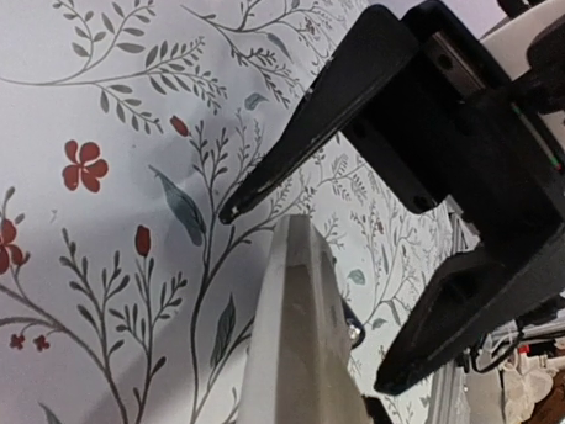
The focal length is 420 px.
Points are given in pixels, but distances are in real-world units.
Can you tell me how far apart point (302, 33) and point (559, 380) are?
453.5 cm

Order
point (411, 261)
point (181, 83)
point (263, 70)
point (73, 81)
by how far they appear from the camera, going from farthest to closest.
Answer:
point (411, 261), point (263, 70), point (181, 83), point (73, 81)

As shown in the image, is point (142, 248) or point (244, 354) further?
point (244, 354)

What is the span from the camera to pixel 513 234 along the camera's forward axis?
0.14 meters

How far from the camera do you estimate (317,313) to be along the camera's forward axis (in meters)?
0.09

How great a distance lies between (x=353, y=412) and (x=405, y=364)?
0.203ft

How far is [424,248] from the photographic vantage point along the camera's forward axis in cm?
43.0

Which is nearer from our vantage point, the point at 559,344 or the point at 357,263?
the point at 357,263

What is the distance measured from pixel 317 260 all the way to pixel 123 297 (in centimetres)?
5.7

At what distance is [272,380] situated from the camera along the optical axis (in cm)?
6.3

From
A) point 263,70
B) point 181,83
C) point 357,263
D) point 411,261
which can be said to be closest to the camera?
point 181,83

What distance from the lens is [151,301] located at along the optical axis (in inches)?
4.81

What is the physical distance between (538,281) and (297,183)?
5.27 inches

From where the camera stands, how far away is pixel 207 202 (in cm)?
15.7

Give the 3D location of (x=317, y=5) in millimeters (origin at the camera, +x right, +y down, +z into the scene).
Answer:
(29, -181, 338)

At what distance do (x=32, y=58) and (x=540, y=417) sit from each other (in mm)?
4998

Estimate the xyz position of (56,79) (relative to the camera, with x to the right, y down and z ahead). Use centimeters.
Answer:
(-6.8, -3.9, 10.9)

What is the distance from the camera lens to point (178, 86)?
157 millimetres

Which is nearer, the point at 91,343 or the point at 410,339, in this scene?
the point at 91,343

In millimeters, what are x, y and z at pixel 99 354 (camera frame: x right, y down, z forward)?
(-49, 38, 102)

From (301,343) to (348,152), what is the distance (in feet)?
0.79

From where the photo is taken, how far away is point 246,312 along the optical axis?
159mm

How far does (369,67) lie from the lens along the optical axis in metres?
0.12
